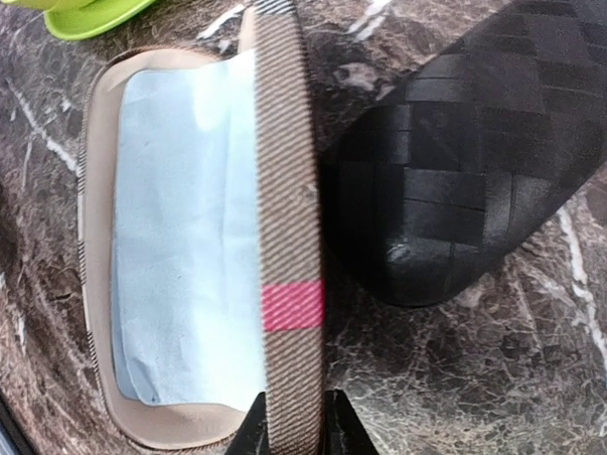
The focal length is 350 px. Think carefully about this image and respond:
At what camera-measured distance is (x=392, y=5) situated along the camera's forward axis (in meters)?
0.123

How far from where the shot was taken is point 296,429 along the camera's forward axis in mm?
64

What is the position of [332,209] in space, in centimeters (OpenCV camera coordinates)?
(0.8, -0.5, 9.9)

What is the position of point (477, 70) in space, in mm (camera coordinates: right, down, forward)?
(51, -45, 85)

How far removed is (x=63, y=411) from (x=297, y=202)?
219mm

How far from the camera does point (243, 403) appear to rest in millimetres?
103

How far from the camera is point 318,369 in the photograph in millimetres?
66

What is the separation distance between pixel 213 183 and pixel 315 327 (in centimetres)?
6.3

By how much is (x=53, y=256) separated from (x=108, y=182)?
0.096 m

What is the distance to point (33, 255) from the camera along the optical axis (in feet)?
0.552

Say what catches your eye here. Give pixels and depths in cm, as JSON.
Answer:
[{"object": "black case", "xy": [470, 159], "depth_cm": 8.2}]

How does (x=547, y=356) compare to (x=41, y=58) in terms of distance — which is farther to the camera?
(x=41, y=58)

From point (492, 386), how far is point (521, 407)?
0.061 feet

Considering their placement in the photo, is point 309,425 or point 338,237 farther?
point 338,237

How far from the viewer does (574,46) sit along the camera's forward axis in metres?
0.074

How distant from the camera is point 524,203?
0.256 ft

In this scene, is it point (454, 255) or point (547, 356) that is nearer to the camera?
point (454, 255)

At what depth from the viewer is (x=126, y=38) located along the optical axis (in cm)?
15.4
